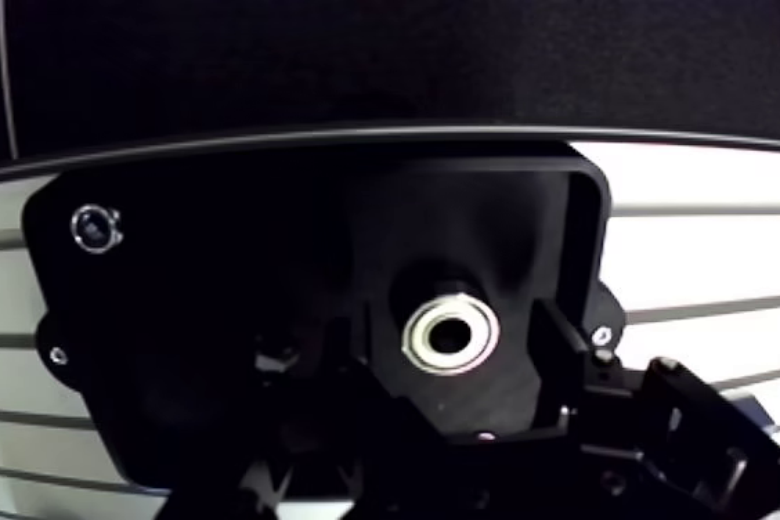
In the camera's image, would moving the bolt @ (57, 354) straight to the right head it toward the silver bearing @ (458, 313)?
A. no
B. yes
B.
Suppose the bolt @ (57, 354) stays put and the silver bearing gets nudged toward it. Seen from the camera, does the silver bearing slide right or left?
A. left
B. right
A.
